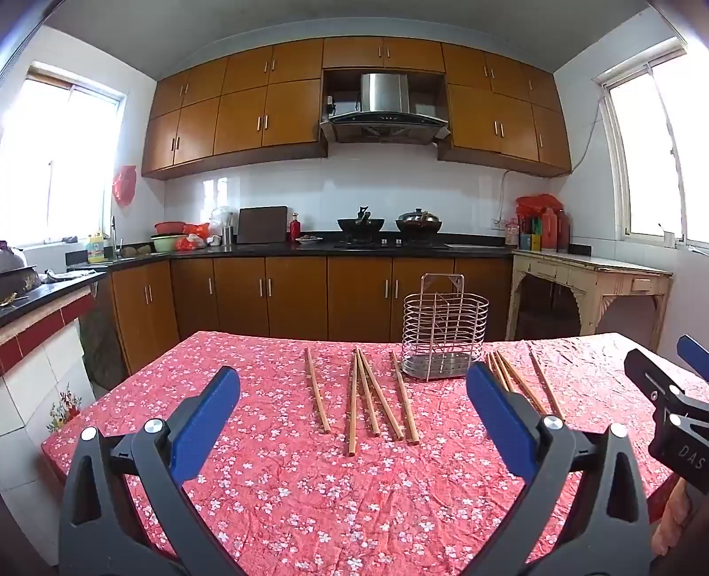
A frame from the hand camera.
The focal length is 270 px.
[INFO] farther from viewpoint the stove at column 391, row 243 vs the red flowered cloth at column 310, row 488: stove
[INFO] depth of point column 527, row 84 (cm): 140
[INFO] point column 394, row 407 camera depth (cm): 35
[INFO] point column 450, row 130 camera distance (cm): 157
